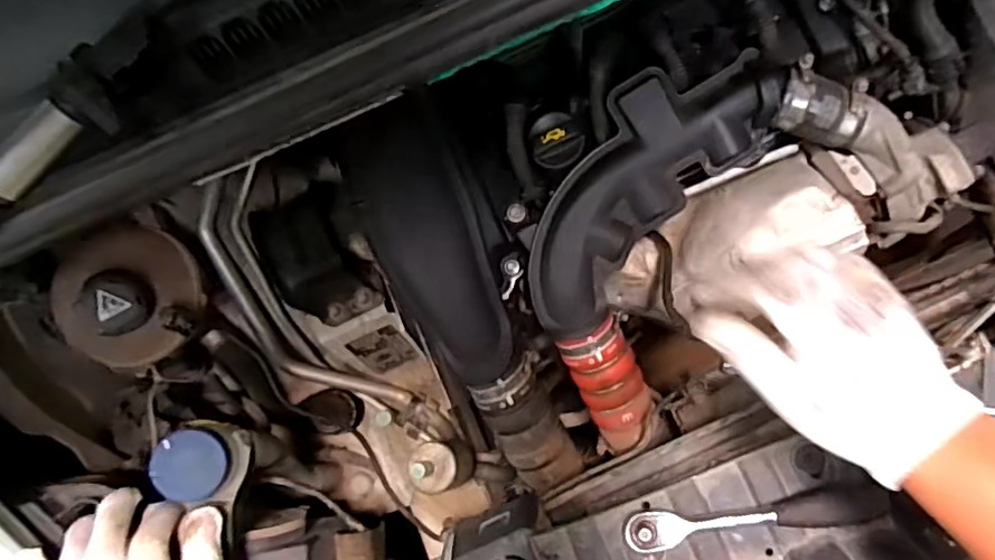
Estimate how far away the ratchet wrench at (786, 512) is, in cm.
48.8
